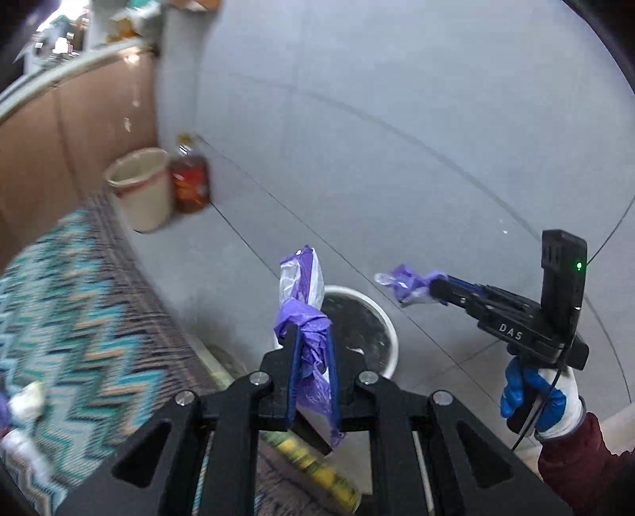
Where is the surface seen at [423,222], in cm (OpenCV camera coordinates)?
(17.7, -7.3, 36.1)

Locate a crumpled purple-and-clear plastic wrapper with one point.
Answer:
(303,293)

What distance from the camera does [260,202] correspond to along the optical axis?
714 millimetres

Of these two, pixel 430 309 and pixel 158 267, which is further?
pixel 158 267

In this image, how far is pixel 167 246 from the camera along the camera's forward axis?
2.775ft

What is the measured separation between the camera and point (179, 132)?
0.784 m

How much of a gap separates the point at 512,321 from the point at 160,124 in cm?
120.6

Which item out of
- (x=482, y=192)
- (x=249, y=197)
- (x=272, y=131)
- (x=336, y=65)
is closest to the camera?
(x=482, y=192)

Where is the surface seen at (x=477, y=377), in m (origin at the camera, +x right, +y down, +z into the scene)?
(0.353, 0.238, 0.398)

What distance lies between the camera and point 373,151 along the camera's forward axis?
1.189 ft

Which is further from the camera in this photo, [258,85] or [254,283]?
[254,283]

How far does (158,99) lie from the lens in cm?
67.0

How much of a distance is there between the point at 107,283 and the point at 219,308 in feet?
1.791

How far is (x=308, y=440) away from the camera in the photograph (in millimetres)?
526

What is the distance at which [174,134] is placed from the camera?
776mm

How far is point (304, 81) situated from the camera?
37.5 centimetres

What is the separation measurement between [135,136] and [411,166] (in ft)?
3.717

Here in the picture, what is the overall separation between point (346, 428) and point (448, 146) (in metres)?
0.344
